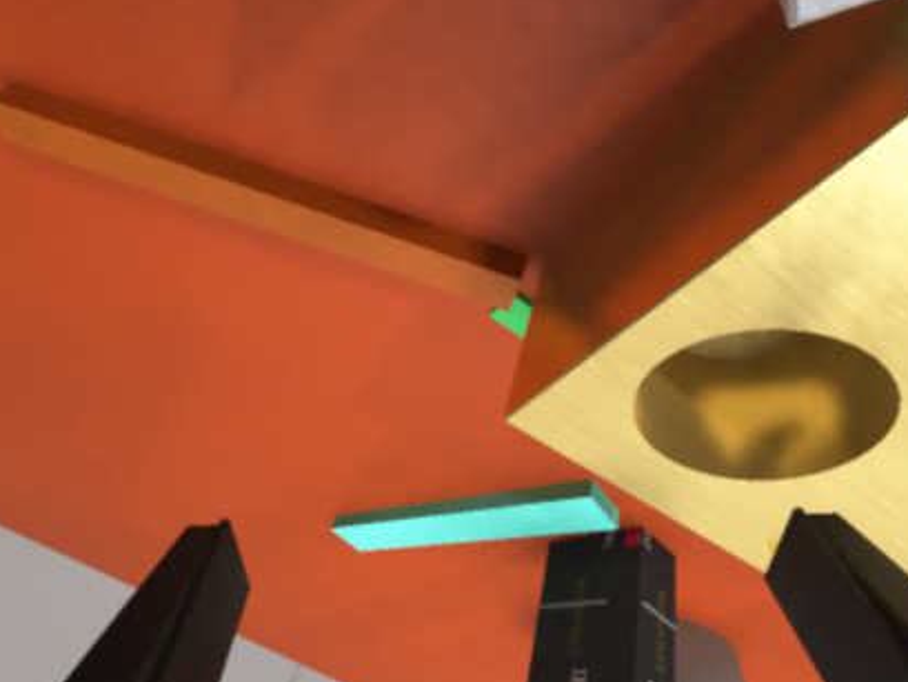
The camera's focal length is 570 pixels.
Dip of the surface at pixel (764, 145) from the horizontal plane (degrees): 90
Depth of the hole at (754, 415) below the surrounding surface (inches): 1.4
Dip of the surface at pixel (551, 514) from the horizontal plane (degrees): 1
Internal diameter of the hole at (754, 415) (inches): 1.7
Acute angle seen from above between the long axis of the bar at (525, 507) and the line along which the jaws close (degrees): 36
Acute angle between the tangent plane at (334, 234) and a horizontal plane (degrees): 0
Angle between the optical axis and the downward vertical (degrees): 47
